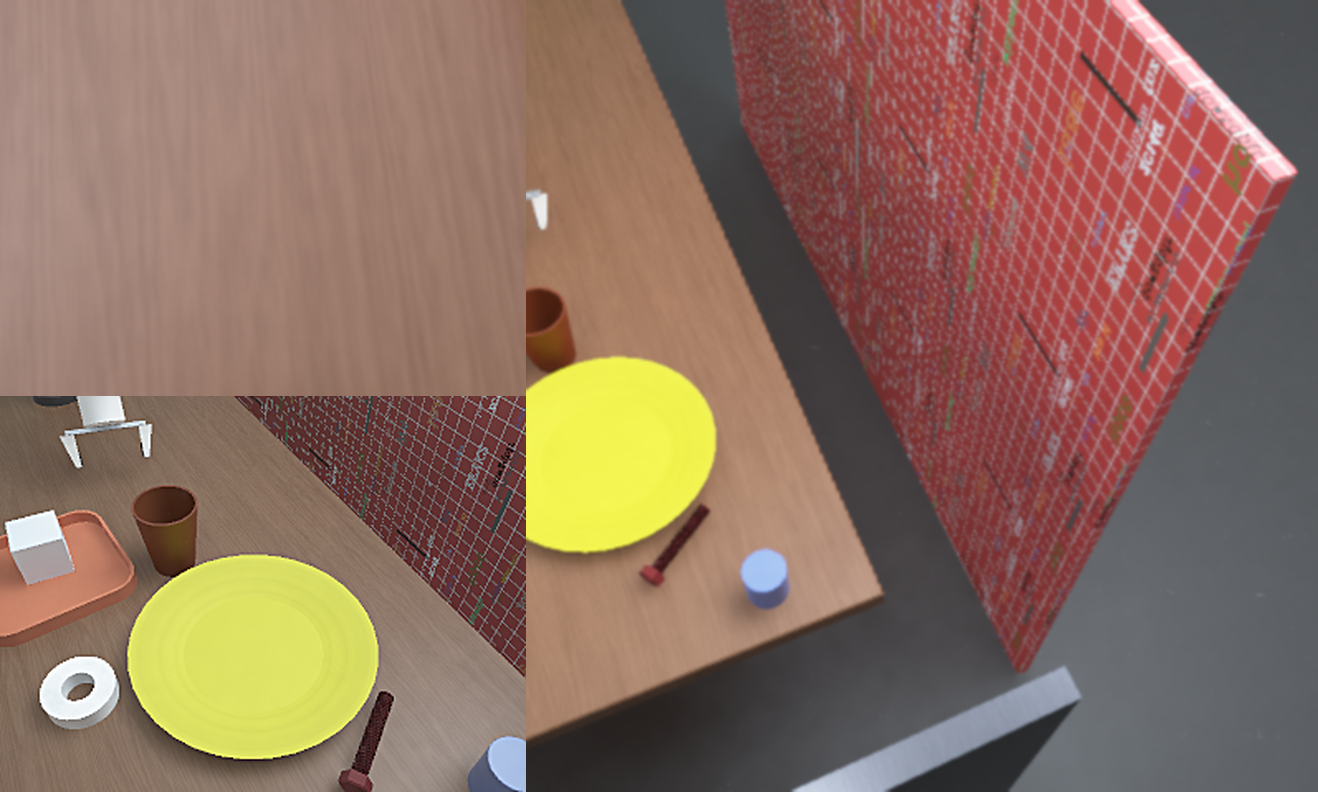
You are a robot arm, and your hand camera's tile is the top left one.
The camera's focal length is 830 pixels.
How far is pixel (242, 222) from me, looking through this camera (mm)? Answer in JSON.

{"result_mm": 168}

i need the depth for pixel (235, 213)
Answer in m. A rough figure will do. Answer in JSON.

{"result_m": 0.17}

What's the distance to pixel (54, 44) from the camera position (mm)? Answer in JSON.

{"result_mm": 176}

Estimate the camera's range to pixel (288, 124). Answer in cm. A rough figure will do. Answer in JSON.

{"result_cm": 17}

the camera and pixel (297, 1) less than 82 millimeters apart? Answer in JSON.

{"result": false}

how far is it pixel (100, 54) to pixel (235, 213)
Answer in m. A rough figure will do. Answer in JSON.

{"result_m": 0.04}

